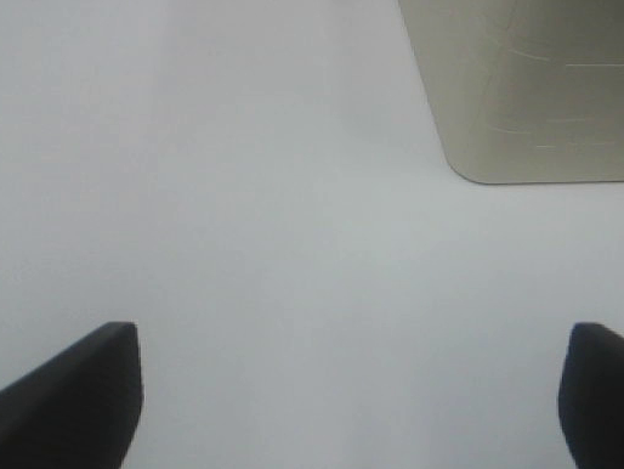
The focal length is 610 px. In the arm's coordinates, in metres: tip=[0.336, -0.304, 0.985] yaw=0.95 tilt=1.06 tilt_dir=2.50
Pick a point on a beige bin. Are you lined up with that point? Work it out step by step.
Beige bin: at (545, 73)
Going straight down, the gripper lands: below the image
Offset right in the image ≈ 0.132 m
Offset up in the image ≈ 0.258 m
Image right, in the arm's axes = (cos(yaw), sin(yaw)) = (cos(0.95), sin(0.95)) = (0.582, 0.813)
Image up, in the arm's axes = (-sin(yaw), cos(yaw)) = (-0.813, 0.582)
Move = offset right * image right + offset up * image up = 0.132 * (0.582, 0.813) + 0.258 * (-0.813, 0.582) = (-0.133, 0.257) m
Goal = tip + move = (0.336, -0.304) + (-0.133, 0.257) = (0.203, -0.047) m
Length of the move = sqrt((-0.133)^2 + 0.257^2) = 0.289 m
Lined up (within 0.02 m)? 0.289 >= 0.02, so no
